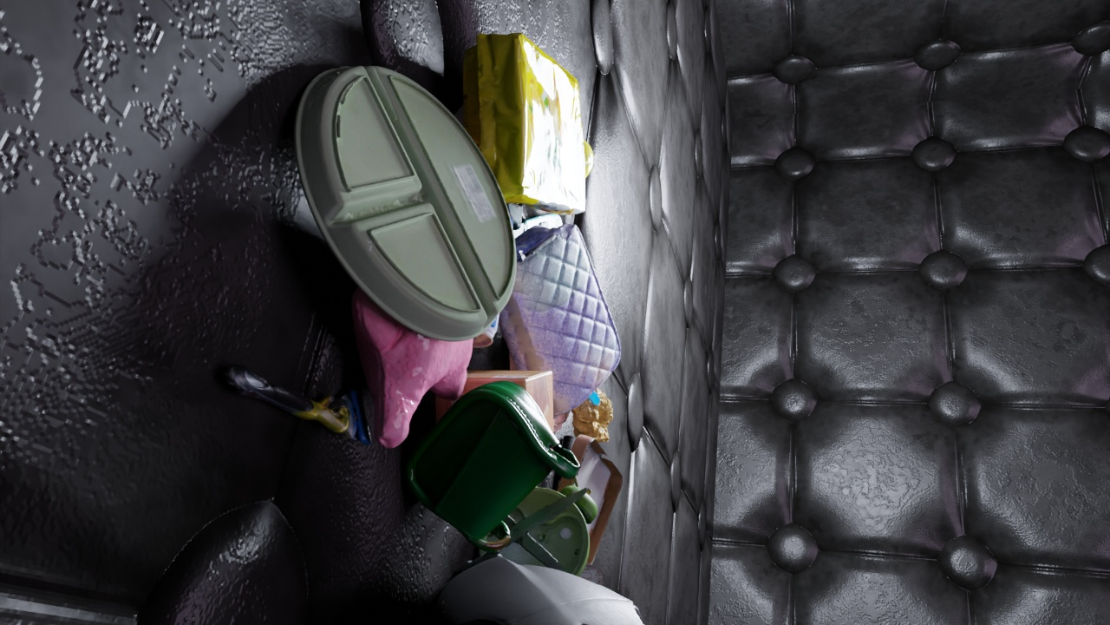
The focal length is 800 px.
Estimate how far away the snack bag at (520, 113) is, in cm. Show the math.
Opposite edges: (513, 33), (551, 213)
Actual size parallel to the image plane ≈ 19.2 cm
Size in pixels = √((551 − 513)² + (213 − 33)²) = 184 px
Depth = focal length × actual size ÷ size in pixels = 800 × 19.2 ÷ 184 = 83.5 cm
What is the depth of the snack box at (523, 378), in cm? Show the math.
Opposite edges: (435, 397), (553, 401)
Actual size parallel to the image plane ≈ 11.5 cm
Size in pixels = √((553 − 435)² + (401 − 397)²) = 118 px
Depth = focal length × actual size ÷ size in pixels = 800 × 11.5 ÷ 118 = 78.0 cm
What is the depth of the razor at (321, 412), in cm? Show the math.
Opposite edges: (222, 371), (368, 428)
Actual size parallel to the image plane ≈ 10.6 cm
Size in pixels = √((368 − 222)² + (428 − 371)²) = 157 px
Depth = focal length × actual size ÷ size in pixels = 800 × 10.6 ÷ 157 = 54.0 cm
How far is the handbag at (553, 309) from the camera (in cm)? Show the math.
Opposite edges: (522, 233), (582, 403)
Actual size parallel to the image plane ≈ 20.2 cm
Size in pixels = √((582 − 522)² + (403 − 233)²) = 180 px
Depth = focal length × actual size ÷ size in pixels = 800 × 20.2 ÷ 180 = 89.8 cm
